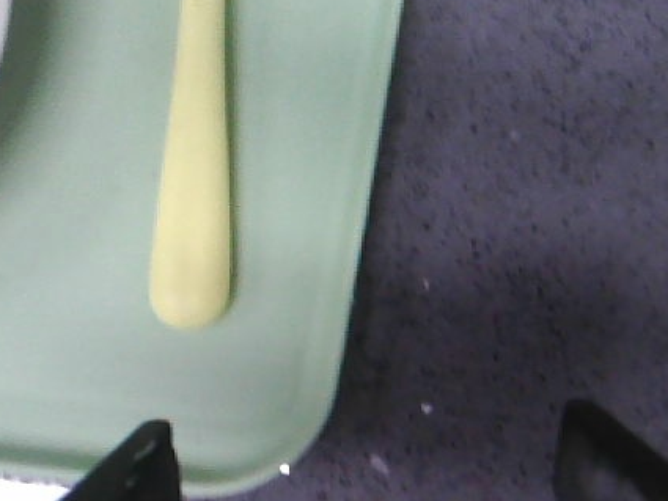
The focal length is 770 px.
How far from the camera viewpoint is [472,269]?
241 millimetres

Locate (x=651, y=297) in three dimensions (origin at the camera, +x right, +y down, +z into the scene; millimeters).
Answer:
(102, 15, 246)

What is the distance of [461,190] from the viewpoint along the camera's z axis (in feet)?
0.796

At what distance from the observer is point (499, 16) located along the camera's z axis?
250mm

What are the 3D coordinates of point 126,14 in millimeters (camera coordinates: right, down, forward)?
(-61, -70, 234)

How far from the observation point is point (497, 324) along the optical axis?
0.240 meters

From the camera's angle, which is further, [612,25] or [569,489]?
[612,25]

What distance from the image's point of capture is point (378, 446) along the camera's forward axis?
0.232 m

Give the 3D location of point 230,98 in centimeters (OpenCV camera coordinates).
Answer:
(-3.1, -4.6, 23.6)

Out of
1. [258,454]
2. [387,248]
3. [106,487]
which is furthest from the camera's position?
[387,248]

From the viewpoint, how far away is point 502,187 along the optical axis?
0.244 m

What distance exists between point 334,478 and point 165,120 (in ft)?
0.386

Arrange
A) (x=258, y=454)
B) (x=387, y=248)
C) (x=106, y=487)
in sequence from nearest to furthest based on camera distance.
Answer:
(x=106, y=487), (x=258, y=454), (x=387, y=248)

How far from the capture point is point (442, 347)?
0.779 feet

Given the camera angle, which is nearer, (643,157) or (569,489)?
(569,489)

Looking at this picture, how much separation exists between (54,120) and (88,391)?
0.079 m

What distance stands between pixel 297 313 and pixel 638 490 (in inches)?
5.94

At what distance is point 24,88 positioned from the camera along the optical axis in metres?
0.229

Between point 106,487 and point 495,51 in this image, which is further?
point 495,51

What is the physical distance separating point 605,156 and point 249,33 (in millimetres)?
120

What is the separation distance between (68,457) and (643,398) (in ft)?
0.568

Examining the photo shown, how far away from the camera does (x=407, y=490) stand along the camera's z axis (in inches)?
9.12
